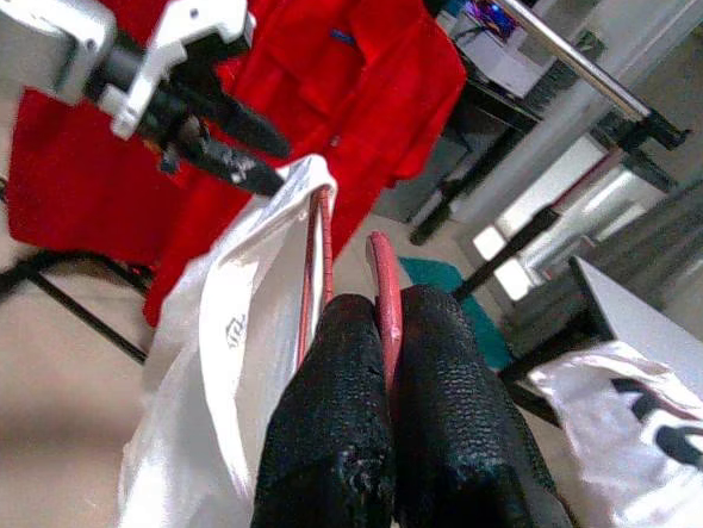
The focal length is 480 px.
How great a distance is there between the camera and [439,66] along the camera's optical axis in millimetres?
741

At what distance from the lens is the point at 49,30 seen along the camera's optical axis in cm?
25.0

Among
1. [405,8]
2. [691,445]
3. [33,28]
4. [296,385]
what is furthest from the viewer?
[405,8]

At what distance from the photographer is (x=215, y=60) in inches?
11.18

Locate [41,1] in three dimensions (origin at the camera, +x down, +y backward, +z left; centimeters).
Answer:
(-13.8, -24.7, 16.4)

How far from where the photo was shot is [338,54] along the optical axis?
65.5 cm

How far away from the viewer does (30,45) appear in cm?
25.2

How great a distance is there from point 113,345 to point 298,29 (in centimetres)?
73.9

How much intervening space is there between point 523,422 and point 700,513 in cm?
47.4

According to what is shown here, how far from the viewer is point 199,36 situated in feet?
0.859

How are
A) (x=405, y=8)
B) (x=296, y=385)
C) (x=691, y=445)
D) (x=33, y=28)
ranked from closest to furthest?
(x=296, y=385) < (x=33, y=28) < (x=691, y=445) < (x=405, y=8)

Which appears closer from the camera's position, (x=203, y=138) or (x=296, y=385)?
(x=296, y=385)

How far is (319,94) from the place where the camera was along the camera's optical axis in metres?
0.684

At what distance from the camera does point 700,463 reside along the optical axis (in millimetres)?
444

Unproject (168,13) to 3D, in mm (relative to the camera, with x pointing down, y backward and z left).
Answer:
(-144, -270, 105)

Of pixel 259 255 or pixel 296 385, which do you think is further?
pixel 259 255

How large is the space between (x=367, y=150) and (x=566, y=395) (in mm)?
458

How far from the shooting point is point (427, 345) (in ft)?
0.235

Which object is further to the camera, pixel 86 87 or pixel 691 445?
pixel 691 445

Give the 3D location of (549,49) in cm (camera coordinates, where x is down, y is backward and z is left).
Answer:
(-27.8, -61.9, -25.7)

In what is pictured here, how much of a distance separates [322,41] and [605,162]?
0.429m

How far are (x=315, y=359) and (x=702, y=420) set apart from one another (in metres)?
0.610

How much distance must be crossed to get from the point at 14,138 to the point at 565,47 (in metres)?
0.861
